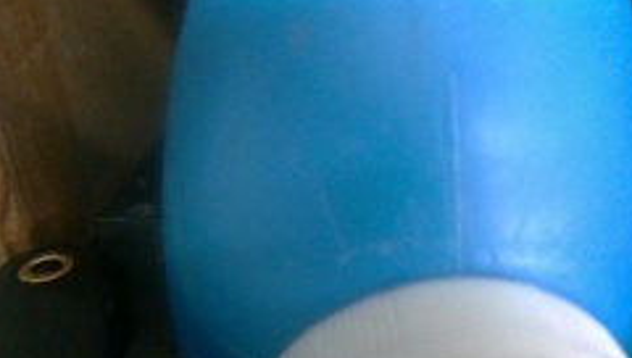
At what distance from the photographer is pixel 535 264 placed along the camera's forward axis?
0.216 ft

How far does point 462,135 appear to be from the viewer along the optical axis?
63 mm

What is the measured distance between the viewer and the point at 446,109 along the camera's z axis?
6.2 centimetres

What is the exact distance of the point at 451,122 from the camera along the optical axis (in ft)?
0.205

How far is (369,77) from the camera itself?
0.063 metres

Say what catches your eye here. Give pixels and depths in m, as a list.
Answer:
- blue egg-shaped bottle [417,127]: 0.063 m

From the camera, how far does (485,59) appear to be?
62 mm
